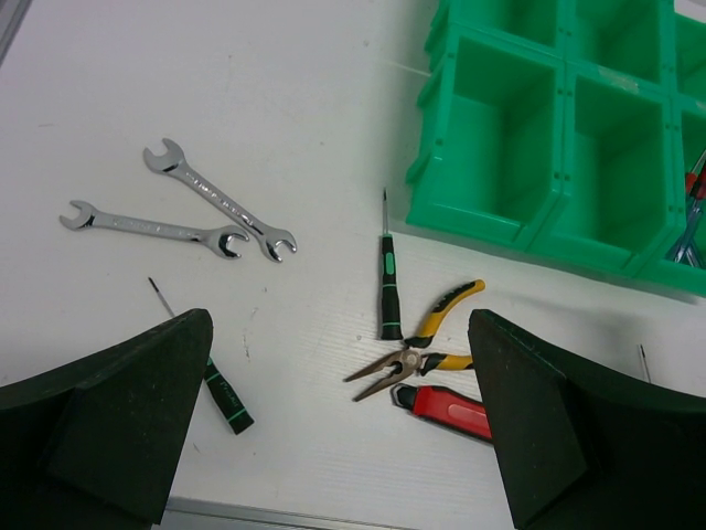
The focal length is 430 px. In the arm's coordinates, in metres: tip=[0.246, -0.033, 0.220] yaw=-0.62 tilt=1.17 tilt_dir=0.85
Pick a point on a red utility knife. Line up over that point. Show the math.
Red utility knife: pixel (452, 407)
Going straight down, the gripper lands at: (290, 360)
Offset right in the image ~ 0.136 m
Offset up in the image ~ -0.039 m
Image right, in the arm's axes = (cos(yaw), sin(yaw)) = (cos(-0.62), sin(-0.62)) = (0.814, -0.581)
Image up, in the arm's axes = (-sin(yaw), cos(yaw)) = (0.581, 0.814)
Move = offset right * image right + offset up * image up = 0.136 * (0.814, -0.581) + (-0.039) * (0.581, 0.814) = (0.088, -0.111) m
Goal = tip + move = (0.246, -0.033) + (0.088, -0.111) = (0.334, -0.144) m
Distance to move = sqrt(0.088**2 + (-0.111)**2) = 0.142 m
Lined up before moving (within 0.02 m)? 0.142 >= 0.02, so no
